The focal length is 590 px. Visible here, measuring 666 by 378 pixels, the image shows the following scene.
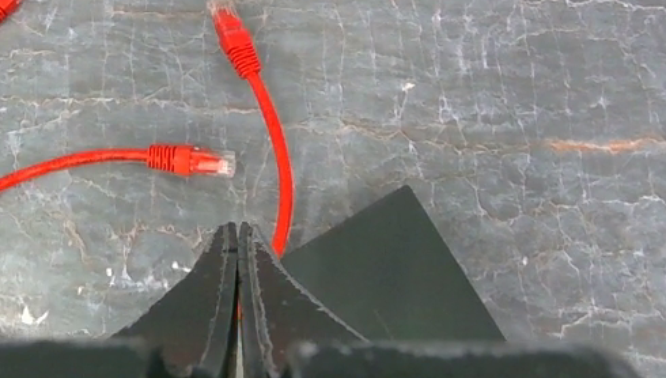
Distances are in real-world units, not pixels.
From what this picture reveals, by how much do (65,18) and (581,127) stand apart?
0.915 feet

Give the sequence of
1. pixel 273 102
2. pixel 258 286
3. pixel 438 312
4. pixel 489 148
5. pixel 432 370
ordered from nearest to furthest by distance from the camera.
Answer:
pixel 432 370
pixel 258 286
pixel 438 312
pixel 273 102
pixel 489 148

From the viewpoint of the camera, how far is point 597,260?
0.325 m

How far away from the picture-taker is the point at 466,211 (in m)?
0.314

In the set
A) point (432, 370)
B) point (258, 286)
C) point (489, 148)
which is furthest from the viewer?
point (489, 148)

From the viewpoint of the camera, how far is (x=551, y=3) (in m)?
0.346

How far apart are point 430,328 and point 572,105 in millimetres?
152

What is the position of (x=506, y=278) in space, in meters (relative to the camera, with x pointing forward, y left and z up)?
(0.313, -0.085, -0.045)

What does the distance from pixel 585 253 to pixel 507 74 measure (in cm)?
10.2

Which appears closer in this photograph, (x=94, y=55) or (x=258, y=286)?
(x=258, y=286)

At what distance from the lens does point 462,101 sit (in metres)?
0.324

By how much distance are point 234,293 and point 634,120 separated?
30.8 cm

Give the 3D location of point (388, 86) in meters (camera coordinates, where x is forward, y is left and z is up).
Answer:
(0.315, -0.028, 0.054)

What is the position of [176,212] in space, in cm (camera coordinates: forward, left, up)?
(28.0, 7.7, -1.2)

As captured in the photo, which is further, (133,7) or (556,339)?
(556,339)

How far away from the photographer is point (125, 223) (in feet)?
0.898

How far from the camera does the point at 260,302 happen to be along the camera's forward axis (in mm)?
93

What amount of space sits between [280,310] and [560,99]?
286 millimetres

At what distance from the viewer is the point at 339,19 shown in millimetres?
316

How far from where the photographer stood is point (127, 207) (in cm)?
27.5

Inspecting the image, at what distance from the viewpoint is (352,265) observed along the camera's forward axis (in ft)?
0.889

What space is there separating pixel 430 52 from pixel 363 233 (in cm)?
11.3

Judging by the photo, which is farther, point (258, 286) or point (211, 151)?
point (211, 151)
